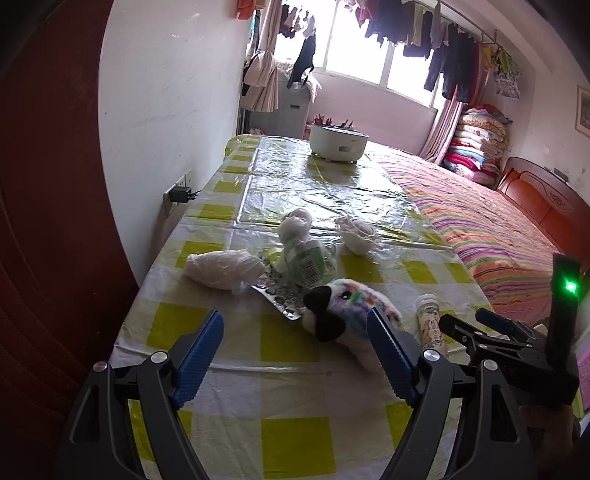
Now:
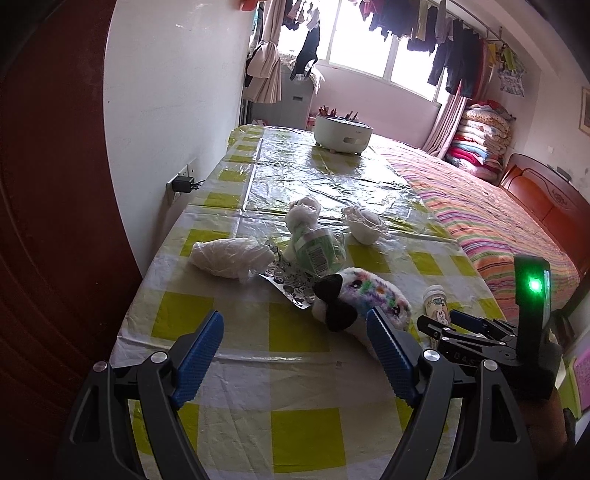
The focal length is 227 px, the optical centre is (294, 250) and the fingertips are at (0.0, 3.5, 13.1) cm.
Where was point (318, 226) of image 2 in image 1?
[309, 238]
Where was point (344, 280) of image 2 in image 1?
[333, 291]
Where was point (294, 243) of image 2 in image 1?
[286, 255]
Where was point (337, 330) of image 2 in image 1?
[326, 341]
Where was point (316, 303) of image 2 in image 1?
[306, 314]
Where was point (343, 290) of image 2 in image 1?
[332, 302]
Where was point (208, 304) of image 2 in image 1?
[201, 314]
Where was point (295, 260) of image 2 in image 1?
[286, 272]
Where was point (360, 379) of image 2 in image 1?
[349, 389]
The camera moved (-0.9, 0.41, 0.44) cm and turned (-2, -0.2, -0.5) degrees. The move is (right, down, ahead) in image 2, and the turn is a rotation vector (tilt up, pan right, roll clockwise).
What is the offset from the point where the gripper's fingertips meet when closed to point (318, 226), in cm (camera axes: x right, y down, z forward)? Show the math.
Match in image 1: (309, 238)
Lens distortion: small
Without the rotation = (309, 238) rotated by (2, 0.2, 0.5) degrees = (310, 230)
Shift in x = 310 - 318 = -8 px, too small to triangulate
Estimated depth ≈ 26.1 cm
Right of the camera = (x - centre x) × depth / focal length = (318 - 294) × 26.1 / 227 = 2.8 cm
Down from the camera = (y - centre y) × depth / focal length = (226 - 250) × 26.1 / 227 = -2.8 cm
Offset = (right, down, depth) - fingertips = (2.8, -2.8, 26.1) - (0.0, 3.5, 13.1) = (2.8, -6.3, 13.0) cm
Between the fingers? no
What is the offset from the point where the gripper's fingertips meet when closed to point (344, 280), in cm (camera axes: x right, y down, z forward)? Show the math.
Match in image 1: (333, 291)
Lens distortion: small
Without the rotation = (333, 291) rotated by (2, 0.2, 0.5) degrees = (333, 283)
Shift in x = 333 - 344 = -11 px
Pixels from centre = 333 - 294 = 39 px
Depth = (focal length × move right - pixels from centre × move ahead) / shift = (227 × (-0.9) - 39 × 0.44) / (-11) = (-204.3 - 17.16) / (-11) = -221.46 / (-11) = 20.1 cm
Right of the camera = (x - centre x) × depth / focal length = (344 - 294) × 20.1 / 227 = 4.4 cm
Down from the camera = (y - centre y) × depth / focal length = (280 - 250) × 20.1 / 227 = 2.7 cm
Offset = (right, down, depth) - fingertips = (4.4, 2.7, 20.1) - (0.0, 3.5, 13.1) = (4.4, -0.8, 7.0) cm
Between the fingers? no
